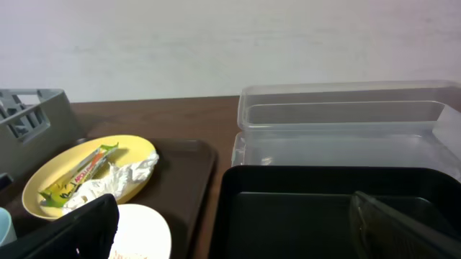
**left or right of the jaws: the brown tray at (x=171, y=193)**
left

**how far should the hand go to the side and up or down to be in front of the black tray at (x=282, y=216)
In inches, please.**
right by 2.6 / down by 5.7

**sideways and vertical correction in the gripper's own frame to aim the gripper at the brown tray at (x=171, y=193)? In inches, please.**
left by 3.2 / down by 5.9

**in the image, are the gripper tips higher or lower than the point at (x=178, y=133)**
lower

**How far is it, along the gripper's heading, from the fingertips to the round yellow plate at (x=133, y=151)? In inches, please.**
11.0

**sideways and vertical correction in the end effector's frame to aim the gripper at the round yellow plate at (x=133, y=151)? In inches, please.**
left by 6.6 / down by 5.3

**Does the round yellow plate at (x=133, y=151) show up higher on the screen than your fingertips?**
yes

